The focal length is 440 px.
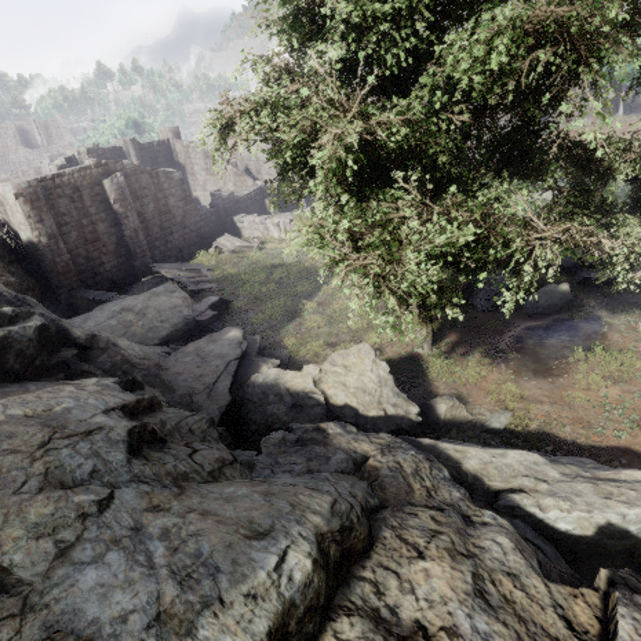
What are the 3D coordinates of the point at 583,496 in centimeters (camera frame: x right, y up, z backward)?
(426, -286, -677)

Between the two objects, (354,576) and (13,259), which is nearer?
(354,576)

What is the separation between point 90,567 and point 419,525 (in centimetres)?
363

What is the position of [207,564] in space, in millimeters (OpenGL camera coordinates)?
(-964, -2101, -3728)

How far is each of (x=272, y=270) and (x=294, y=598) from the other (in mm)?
24829

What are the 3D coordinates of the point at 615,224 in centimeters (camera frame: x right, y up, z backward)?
(827, 268, -1208)

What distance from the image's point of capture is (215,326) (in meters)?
21.3

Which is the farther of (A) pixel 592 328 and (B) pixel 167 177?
(B) pixel 167 177

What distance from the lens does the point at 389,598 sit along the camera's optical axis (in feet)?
14.1

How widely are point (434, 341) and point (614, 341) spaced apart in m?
6.01

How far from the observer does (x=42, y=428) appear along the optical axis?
5.64 meters

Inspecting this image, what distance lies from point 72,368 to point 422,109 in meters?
9.56

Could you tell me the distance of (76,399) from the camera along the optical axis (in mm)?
7040

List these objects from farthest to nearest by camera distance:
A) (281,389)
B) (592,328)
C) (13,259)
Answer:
(13,259)
(592,328)
(281,389)

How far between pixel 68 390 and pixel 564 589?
8017mm

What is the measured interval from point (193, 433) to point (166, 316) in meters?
14.7

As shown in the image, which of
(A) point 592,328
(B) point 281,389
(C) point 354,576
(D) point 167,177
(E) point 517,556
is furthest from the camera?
(D) point 167,177

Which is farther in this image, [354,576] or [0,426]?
[0,426]

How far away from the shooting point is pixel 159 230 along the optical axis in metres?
31.1

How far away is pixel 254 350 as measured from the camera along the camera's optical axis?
16.6 meters

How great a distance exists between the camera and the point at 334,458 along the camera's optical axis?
7041 mm

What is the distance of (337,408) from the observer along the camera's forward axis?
38.0 ft

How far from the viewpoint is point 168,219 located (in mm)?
31722
